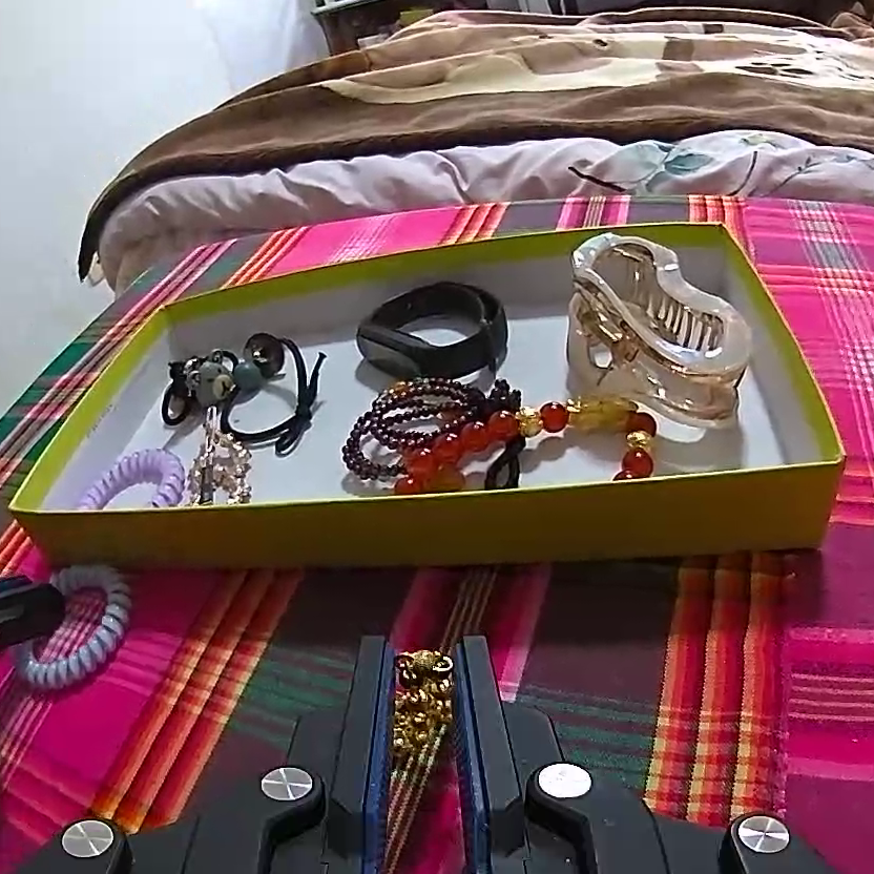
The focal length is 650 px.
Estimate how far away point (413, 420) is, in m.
0.224
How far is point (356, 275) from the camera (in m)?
0.288
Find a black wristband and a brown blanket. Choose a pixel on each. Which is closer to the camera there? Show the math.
Black wristband: at (389, 347), depth ≈ 24.9 cm
Brown blanket: at (407, 86), depth ≈ 86.3 cm
Compare the depths: 24.9 < 86.3
Closer to the camera: black wristband
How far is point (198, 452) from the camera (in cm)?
25.6
